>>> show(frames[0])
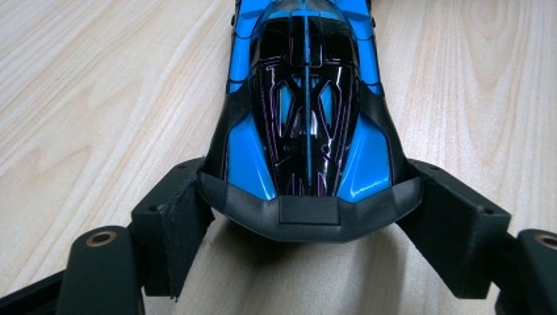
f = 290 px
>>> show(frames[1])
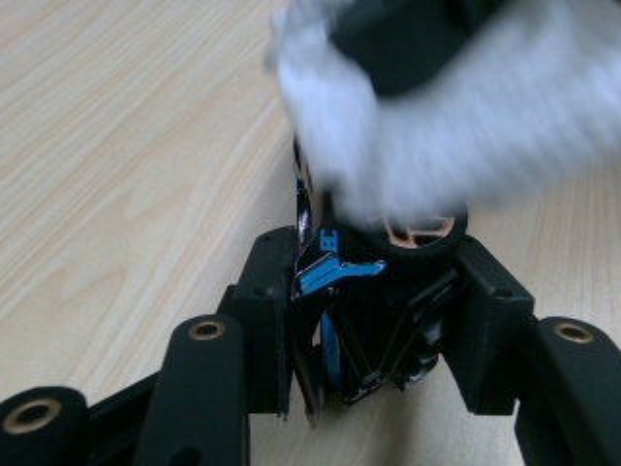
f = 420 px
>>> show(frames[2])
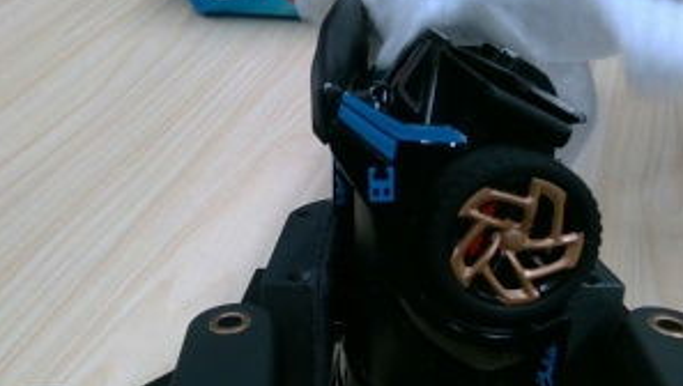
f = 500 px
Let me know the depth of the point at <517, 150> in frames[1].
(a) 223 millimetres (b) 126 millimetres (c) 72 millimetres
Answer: c
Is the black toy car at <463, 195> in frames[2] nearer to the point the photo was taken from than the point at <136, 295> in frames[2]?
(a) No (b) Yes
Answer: b
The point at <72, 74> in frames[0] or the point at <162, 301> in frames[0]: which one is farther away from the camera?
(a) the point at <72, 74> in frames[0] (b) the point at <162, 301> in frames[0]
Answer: a
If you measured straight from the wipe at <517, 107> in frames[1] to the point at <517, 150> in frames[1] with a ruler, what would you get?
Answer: 8 millimetres.
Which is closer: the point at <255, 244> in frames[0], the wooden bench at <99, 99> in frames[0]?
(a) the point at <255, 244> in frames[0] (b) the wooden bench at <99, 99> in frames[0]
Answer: a
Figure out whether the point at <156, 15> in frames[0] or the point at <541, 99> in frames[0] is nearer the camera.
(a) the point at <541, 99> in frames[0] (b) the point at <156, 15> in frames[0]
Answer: a
